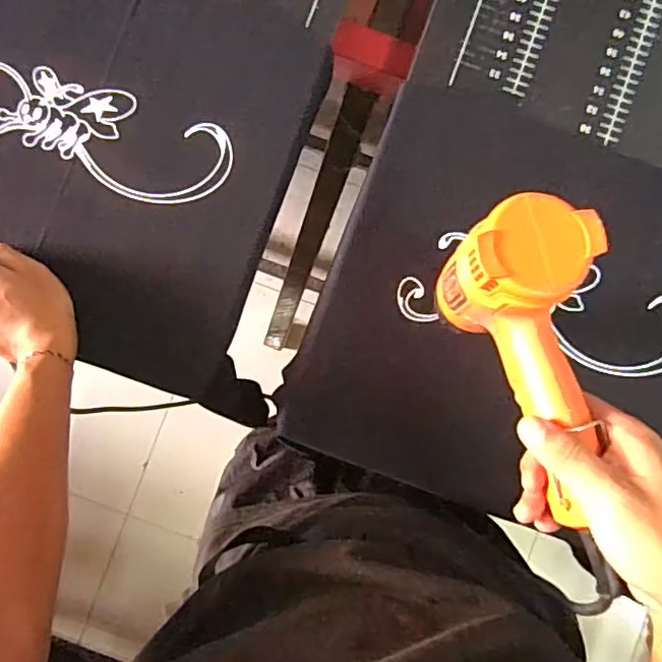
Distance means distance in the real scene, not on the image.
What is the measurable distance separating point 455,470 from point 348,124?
1.363 ft

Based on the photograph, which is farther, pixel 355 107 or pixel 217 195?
pixel 355 107

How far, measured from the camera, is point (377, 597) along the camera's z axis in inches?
14.71

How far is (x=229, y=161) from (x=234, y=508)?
0.331 meters

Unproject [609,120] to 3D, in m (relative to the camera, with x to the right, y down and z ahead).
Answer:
(0.267, -0.208, 0.573)

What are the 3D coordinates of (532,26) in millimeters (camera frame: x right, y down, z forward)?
(194, -300, 566)

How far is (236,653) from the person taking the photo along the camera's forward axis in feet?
1.061

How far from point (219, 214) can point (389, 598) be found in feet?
1.151

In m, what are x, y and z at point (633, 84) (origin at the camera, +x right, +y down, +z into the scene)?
(0.291, -0.243, 0.574)

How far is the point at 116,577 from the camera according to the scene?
1.426 meters

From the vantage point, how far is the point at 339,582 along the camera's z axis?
0.380 meters

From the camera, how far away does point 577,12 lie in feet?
1.863

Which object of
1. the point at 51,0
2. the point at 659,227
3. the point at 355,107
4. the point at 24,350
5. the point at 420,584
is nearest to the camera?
the point at 420,584

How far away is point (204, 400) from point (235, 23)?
0.361 metres

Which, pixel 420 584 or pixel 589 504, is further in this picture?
pixel 420 584

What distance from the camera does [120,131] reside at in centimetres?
52.9

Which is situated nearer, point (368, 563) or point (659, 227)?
point (368, 563)

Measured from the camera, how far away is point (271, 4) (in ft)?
1.767

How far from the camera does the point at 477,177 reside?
56.9 centimetres

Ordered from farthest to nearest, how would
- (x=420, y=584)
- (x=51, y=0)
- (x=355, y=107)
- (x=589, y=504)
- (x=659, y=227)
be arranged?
(x=355, y=107), (x=659, y=227), (x=51, y=0), (x=420, y=584), (x=589, y=504)

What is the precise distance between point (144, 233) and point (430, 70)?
314mm

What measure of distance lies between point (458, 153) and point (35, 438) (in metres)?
0.441

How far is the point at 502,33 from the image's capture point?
56.3 centimetres
